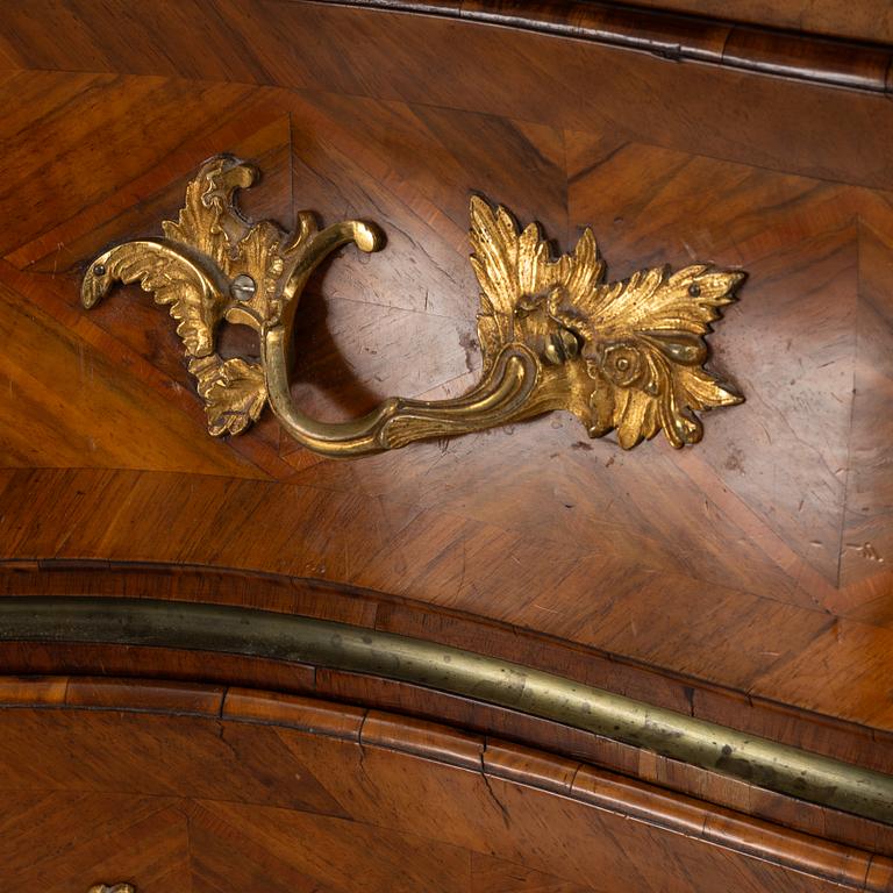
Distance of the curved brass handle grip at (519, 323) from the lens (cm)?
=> 54.0 cm
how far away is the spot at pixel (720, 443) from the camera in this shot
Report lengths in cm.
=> 52.8 cm
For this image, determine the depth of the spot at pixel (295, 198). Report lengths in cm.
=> 56.9 cm
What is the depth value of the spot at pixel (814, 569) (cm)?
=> 52.5 cm
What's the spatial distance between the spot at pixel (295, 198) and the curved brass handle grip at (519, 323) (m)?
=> 0.077 m
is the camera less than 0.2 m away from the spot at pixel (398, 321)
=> no
